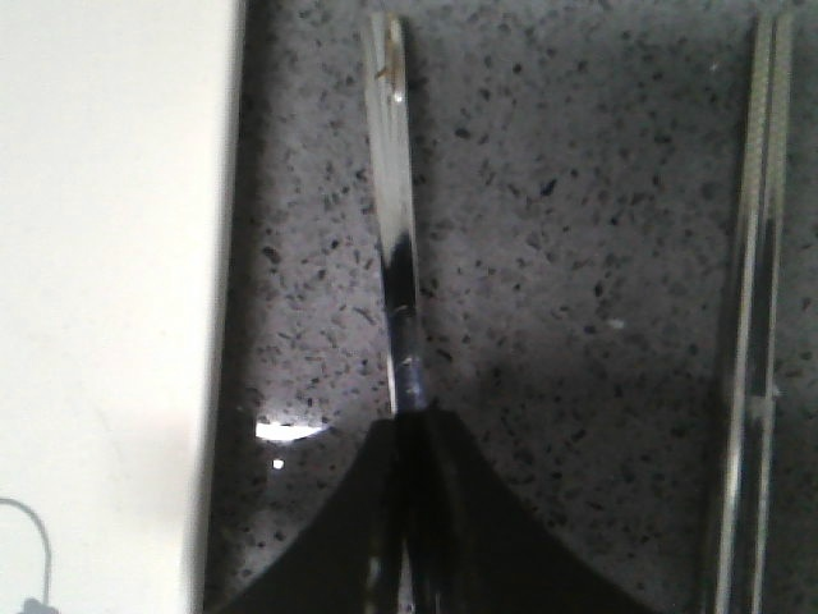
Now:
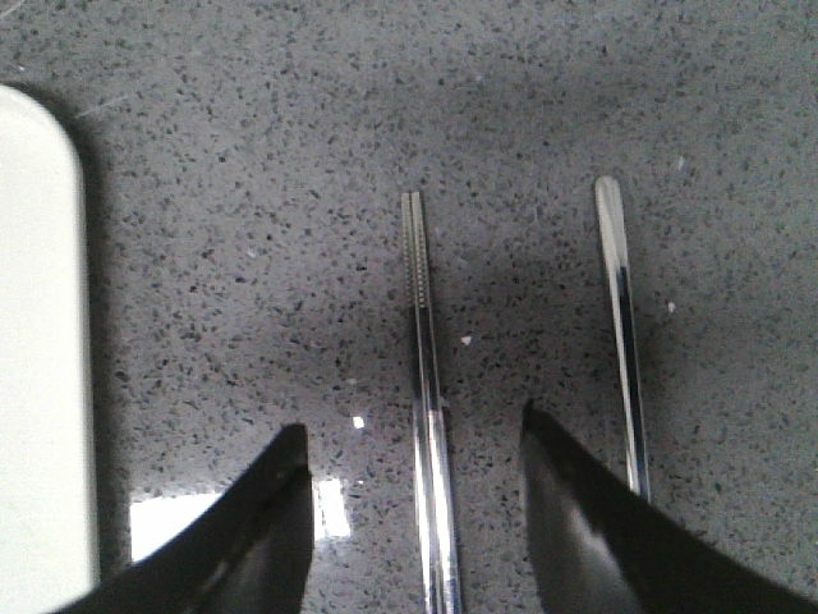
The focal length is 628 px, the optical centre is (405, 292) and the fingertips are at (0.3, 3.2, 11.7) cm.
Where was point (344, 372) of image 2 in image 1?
[607, 307]
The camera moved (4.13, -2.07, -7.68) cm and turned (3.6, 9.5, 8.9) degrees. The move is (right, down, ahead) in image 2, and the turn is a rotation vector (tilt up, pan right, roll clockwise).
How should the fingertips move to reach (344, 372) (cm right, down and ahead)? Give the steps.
Match in image 1: (607, 307)
Lens distortion: small
With the camera's turn undone = (607, 307) rotated by (-3.6, -9.5, -8.9) degrees = (500, 323)
Shift in x = 500 - 344 = 156 px
Pixels from centre = 500 - 405 = 95 px
Depth = (focal length * move right - pixels from centre * move ahead) / shift = (628 * 4.13 - 95 * (-7.68)) / 156 = (2593.64 - (-729.6)) / 156 = 3323.24 / 156 = 21.3 cm
Right of the camera = (x - centre x) * depth / focal length = (344 - 405) * 21.3 / 628 = -2.1 cm
Down from the camera = (y - centre y) * depth / focal length = (372 - 292) * 21.3 / 628 = 2.7 cm
Offset = (right, down, depth) - fingertips = (-2.1, 2.7, 21.3) - (0.3, 3.2, 11.7) = (-2.4, -0.5, 9.6) cm
Between the fingers? no
